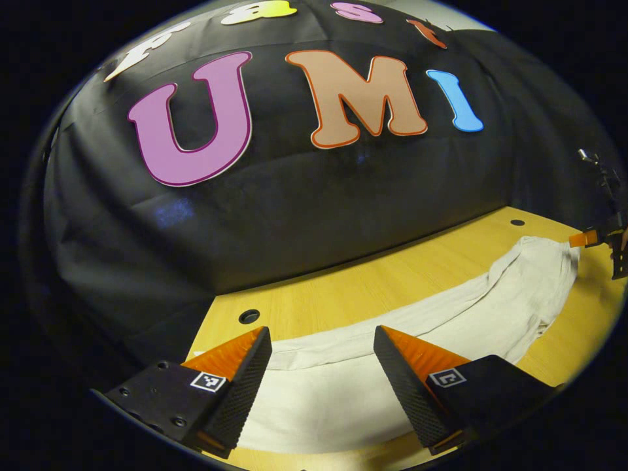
(1) Depth-wise, the surface at (366,307) or the surface at (396,173): which comes first?
[A] the surface at (366,307) [B] the surface at (396,173)
Solution: A
(2) For this image, determine the depth of the surface at (380,145).
[A] 217 millimetres [B] 59 millimetres [C] 415 millimetres [D] 113 millimetres
Solution: C
(3) The surface at (464,241) — depth?
[A] 487 millimetres [B] 235 millimetres [C] 114 millimetres [D] 55 millimetres
Solution: A
(4) Estimate the distance from the camera to the surface at (374,99).
[A] 791 millimetres [B] 363 millimetres
Solution: B
